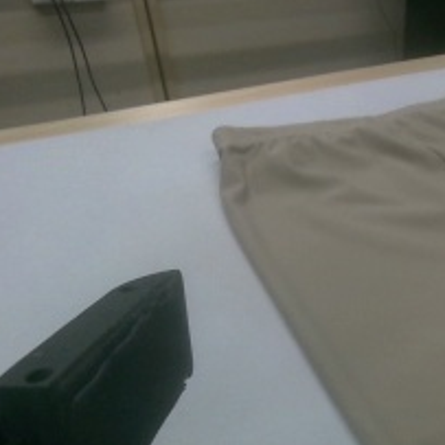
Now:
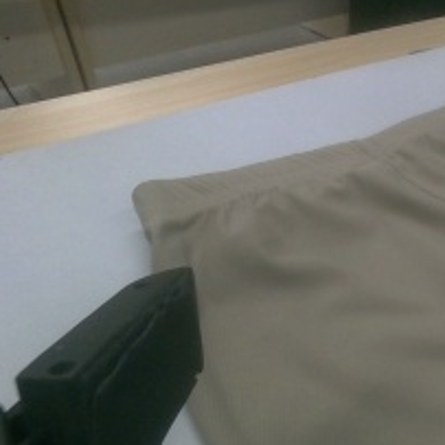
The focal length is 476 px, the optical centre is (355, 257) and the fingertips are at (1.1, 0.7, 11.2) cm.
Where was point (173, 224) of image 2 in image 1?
[235, 148]
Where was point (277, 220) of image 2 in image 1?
[303, 151]
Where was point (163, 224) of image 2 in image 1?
[229, 146]
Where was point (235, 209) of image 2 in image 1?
[276, 143]
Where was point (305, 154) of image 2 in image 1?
[329, 120]
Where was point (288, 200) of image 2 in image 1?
[312, 141]
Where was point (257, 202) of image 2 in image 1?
[291, 141]
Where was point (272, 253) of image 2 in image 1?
[299, 168]
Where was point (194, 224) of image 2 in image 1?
[249, 150]
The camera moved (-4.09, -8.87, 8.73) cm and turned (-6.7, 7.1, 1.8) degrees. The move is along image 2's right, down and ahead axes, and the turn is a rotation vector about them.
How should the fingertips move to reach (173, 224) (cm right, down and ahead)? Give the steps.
Match in image 1: (235, 148)
Lens distortion: small
With the camera's turn undone = (235, 148) rotated by (6.7, -7.1, -1.8) degrees = (160, 87)
Parallax in y = 87 - 224 = -137 px
Pixels from centre = 87 - 257 = -170 px
Depth = (focal length * move down - pixels from centre * move ahead) / parallax = (476 * (-8.87) - (-170) * 8.73) / (-137) = (-4222.12 - (-1484.1)) / (-137) = -2738.02 / (-137) = 20.0 cm
Right of the camera = (x - centre x) * depth / focal length = (173 - 355) * 20.0 / 476 = -7.6 cm
Down from the camera = (y - centre y) * depth / focal length = (224 - 257) * 20.0 / 476 = -1.4 cm
Offset = (right, down, depth) - fingertips = (-7.6, -1.4, 20.0) - (1.1, 0.7, 11.2) = (-8.7, -2.1, 8.8) cm
Between the fingers? no
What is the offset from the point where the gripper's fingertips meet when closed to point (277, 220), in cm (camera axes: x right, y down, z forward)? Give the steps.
Match in image 1: (303, 151)
Lens distortion: small
With the camera's turn undone = (303, 151) rotated by (6.7, -7.1, -1.8) degrees = (235, 90)
Parallax in y = 90 - 220 = -130 px
Pixels from centre = 90 - 257 = -167 px
Depth = (focal length * move down - pixels from centre * move ahead) / parallax = (476 * (-8.87) - (-167) * 8.73) / (-130) = (-4222.12 - (-1457.91)) / (-130) = -2764.21 / (-130) = 21.3 cm
Right of the camera = (x - centre x) * depth / focal length = (277 - 355) * 21.3 / 476 = -3.5 cm
Down from the camera = (y - centre y) * depth / focal length = (220 - 257) * 21.3 / 476 = -1.7 cm
Offset = (right, down, depth) - fingertips = (-3.5, -1.7, 21.3) - (1.1, 0.7, 11.2) = (-4.6, -2.4, 10.1) cm
Between the fingers? no
